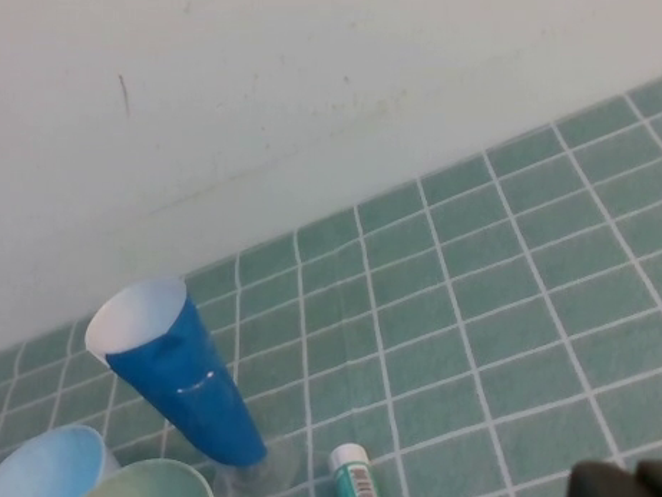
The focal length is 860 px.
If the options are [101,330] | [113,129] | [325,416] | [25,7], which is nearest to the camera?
[101,330]

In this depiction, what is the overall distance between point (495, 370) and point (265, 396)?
0.127 m

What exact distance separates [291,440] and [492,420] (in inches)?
4.07

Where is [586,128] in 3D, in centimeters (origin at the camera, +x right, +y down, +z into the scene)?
(15.7, -7.4, 55.2)

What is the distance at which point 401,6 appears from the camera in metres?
0.520

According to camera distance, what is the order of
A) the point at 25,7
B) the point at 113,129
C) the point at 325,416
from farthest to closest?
the point at 113,129 > the point at 25,7 > the point at 325,416

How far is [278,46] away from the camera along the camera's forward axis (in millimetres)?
525

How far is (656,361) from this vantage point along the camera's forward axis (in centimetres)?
39.7

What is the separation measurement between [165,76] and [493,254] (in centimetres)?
22.3

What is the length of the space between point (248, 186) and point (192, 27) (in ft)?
0.372

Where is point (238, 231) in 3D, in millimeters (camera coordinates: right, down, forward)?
(-64, -12, 597)

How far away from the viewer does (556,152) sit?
0.545 meters

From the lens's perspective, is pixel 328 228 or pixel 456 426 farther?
pixel 328 228

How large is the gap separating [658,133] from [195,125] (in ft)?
0.906

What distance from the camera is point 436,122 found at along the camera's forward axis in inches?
22.29

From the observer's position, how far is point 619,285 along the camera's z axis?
44.1 cm

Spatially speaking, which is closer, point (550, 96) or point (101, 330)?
point (101, 330)

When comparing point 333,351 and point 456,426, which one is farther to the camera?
point 333,351

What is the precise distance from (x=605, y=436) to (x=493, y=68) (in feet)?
0.848

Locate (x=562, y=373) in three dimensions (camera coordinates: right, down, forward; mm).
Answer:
(107, 58, 411)

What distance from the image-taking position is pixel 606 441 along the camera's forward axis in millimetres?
374

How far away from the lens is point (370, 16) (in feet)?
1.710

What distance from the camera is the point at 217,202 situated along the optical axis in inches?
22.98
